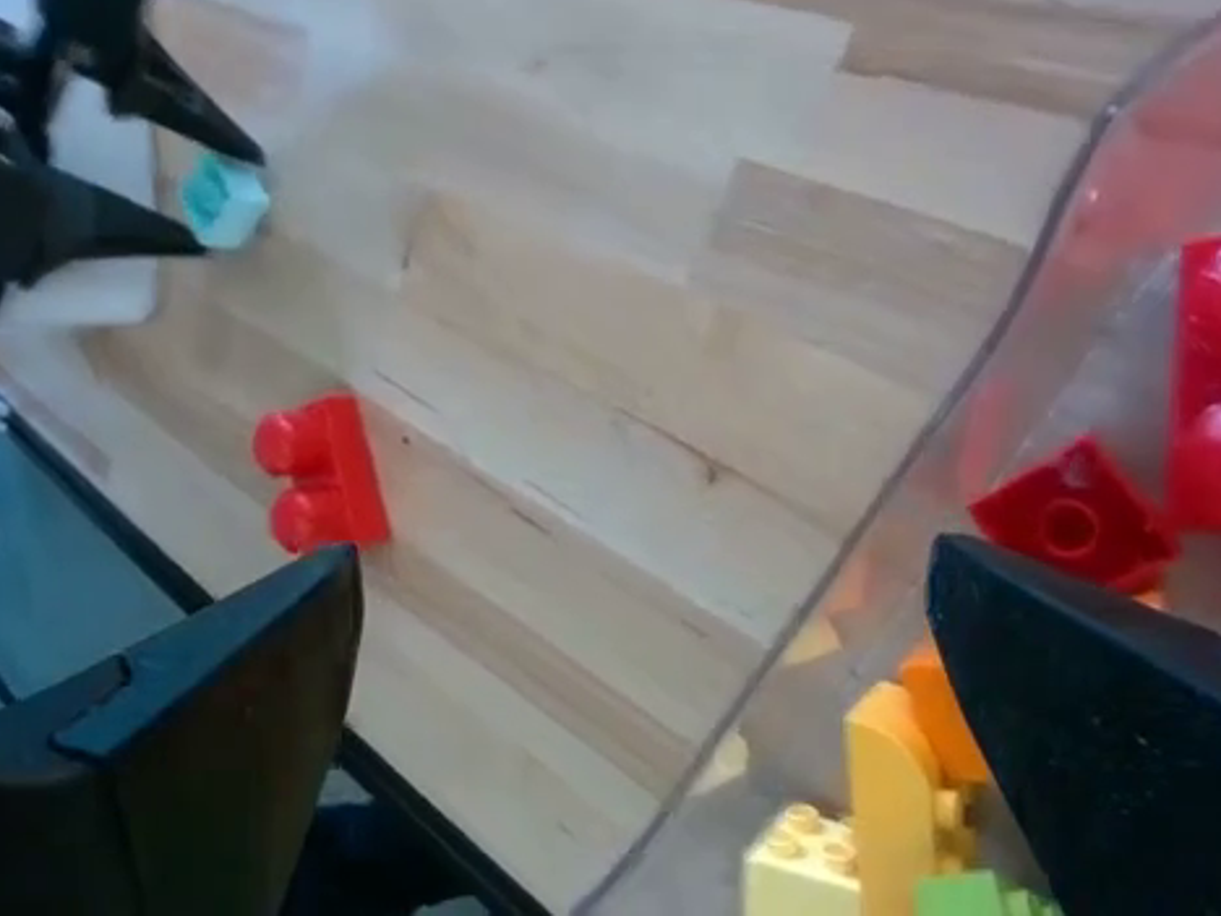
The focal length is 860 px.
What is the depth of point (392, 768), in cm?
36.1
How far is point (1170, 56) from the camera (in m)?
0.197
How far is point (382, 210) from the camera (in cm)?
34.6
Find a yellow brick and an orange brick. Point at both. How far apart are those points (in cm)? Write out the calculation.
Yellow brick: pixel (802, 859), depth ≈ 22.8 cm
Orange brick: pixel (922, 677), depth ≈ 21.6 cm
Gap across the image ≈ 5.9 cm
Depth gap = 22.8 - 21.6 = 1.2 cm
Straight-line distance = √(gap across the image² + depth gap²) = √(5.9² + 1.2²) = 6.0 cm
